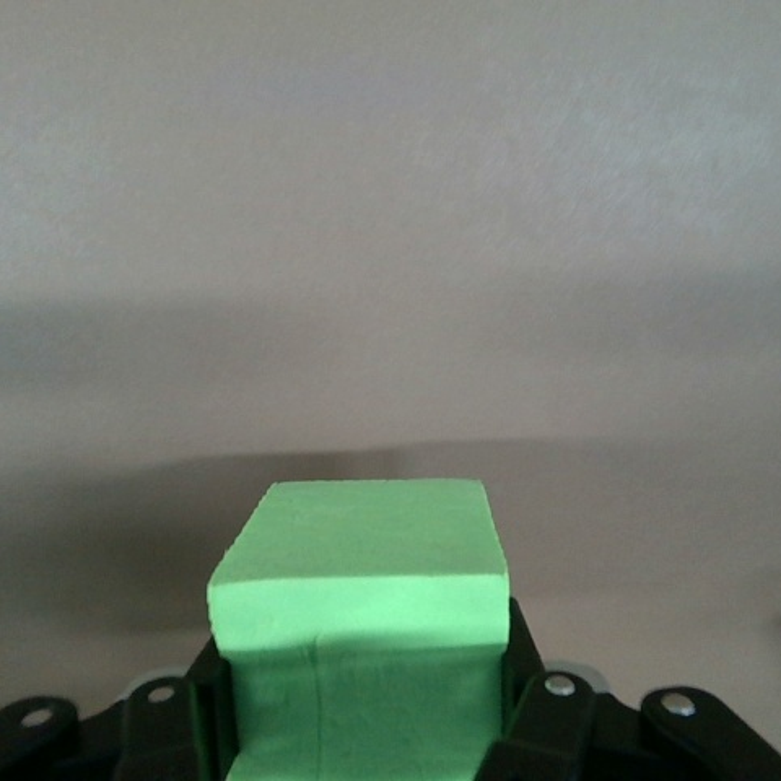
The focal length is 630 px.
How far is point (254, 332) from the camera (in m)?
0.224
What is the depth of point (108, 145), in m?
0.205
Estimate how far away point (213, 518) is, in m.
0.238
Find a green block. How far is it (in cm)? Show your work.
Location: (358, 593)
Edges: (213, 630), (506, 630)
Size in the image = 506 - 213 = 293 px
True size: about 5.7 cm
Depth = focal length * true size / size in the image = 630 * 5.7 / 293 = 12.3 cm
